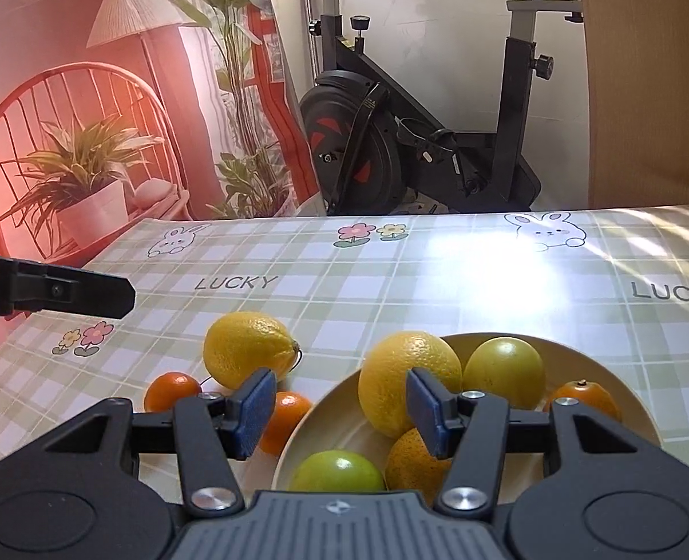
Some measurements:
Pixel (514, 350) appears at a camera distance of 0.204 meters.
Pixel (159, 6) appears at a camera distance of 0.673 meters.
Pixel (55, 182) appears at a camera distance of 0.600 meters.
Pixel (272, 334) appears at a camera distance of 0.265 meters.
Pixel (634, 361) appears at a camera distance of 0.225 meters.
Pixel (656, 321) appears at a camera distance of 0.243 meters.
